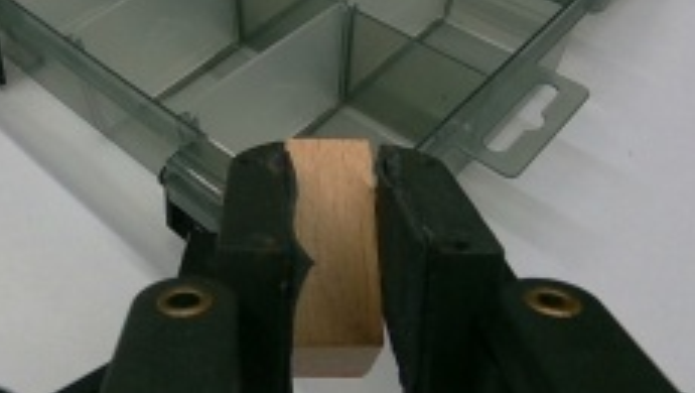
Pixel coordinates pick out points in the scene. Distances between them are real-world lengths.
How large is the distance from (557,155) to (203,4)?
0.407ft

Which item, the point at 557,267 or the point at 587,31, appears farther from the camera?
the point at 587,31

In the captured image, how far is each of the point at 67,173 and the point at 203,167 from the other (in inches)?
2.55

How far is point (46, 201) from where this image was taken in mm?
191

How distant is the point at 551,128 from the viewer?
0.173 m

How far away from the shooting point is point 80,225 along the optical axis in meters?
0.187

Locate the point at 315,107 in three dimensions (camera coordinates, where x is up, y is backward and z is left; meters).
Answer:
(0.029, -0.209, 0.011)

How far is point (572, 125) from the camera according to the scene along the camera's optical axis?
223mm

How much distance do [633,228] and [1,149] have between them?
0.195 m

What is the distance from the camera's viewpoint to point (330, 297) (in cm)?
9.3

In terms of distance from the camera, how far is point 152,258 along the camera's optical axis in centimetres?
18.1

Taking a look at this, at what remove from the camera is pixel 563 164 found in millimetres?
213

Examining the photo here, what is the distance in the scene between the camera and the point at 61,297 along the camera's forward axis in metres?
0.172

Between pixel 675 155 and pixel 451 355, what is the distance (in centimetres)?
17.1

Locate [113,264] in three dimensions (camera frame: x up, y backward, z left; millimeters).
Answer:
(-19, -179, 66)

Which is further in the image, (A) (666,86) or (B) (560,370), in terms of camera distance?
(A) (666,86)

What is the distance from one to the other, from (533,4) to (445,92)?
6.4cm

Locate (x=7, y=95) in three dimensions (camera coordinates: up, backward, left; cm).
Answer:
(3.5, -21.8, 12.0)

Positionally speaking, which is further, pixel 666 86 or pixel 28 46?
pixel 666 86

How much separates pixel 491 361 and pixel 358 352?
0.025 meters

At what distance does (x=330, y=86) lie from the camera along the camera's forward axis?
0.210m

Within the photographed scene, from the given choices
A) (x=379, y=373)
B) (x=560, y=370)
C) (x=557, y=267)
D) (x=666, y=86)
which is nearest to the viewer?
(x=560, y=370)

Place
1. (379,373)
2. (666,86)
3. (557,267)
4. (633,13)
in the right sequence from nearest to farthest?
(379,373) < (557,267) < (666,86) < (633,13)
